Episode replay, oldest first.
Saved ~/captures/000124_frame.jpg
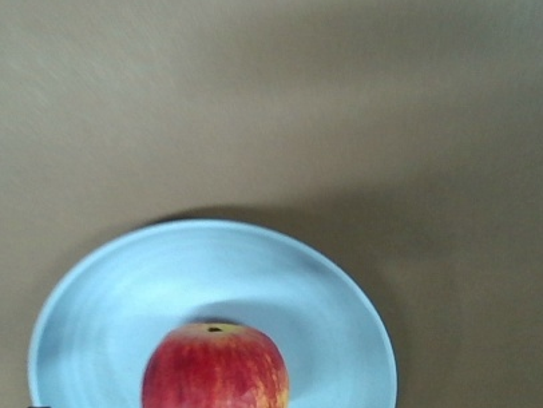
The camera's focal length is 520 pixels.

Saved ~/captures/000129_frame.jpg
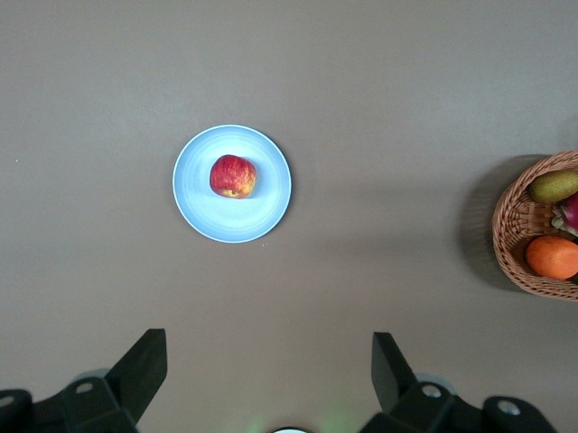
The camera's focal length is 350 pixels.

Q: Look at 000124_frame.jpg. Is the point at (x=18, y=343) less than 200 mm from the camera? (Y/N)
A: N
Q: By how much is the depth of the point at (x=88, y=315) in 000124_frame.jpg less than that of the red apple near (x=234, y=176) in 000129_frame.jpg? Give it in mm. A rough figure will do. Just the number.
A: 252
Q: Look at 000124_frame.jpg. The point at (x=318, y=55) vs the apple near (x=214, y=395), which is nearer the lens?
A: apple near (x=214, y=395)
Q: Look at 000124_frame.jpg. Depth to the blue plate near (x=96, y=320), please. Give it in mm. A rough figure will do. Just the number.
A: 276
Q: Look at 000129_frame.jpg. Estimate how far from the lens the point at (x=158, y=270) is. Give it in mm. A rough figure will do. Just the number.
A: 641
